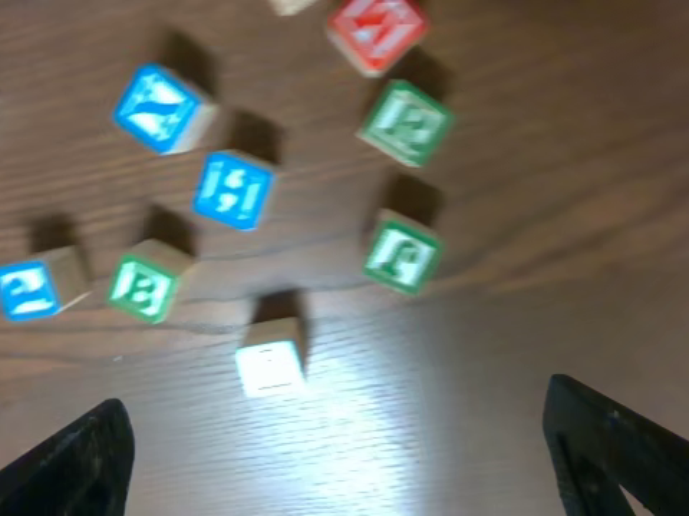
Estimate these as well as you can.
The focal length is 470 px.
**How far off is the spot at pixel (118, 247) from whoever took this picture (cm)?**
The spot at pixel (118, 247) sits about 25.8 cm away.

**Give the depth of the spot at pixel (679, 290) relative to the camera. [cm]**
Roughly 26.0 cm from the viewpoint.

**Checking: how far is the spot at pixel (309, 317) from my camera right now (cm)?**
Close to 26.7 cm.

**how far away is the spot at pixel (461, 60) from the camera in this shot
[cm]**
About 23.1 cm from the camera.

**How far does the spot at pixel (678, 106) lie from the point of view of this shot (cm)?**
Roughly 23.6 cm.

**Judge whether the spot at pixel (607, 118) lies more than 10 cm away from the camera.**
yes

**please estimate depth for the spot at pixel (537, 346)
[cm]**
Around 27.0 cm.

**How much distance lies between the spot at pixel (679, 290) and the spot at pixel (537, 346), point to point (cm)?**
~8.0 cm

